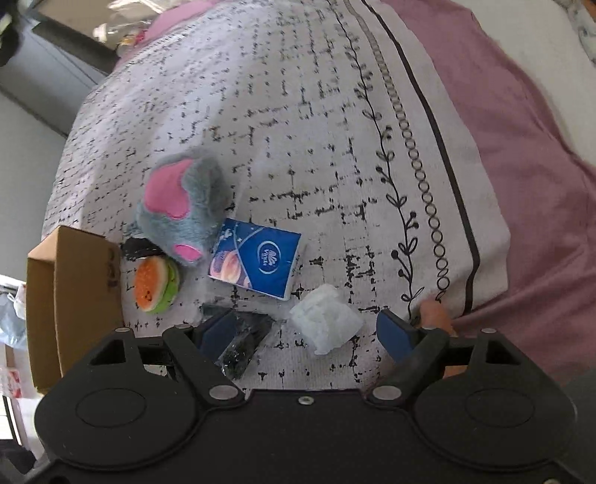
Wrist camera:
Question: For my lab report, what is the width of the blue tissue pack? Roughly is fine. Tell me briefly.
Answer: My estimate is 5 cm.

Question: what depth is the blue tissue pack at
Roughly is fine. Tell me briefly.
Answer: 21 cm or so.

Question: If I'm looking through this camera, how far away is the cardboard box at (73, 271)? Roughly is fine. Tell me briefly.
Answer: Roughly 22 cm from the viewpoint.

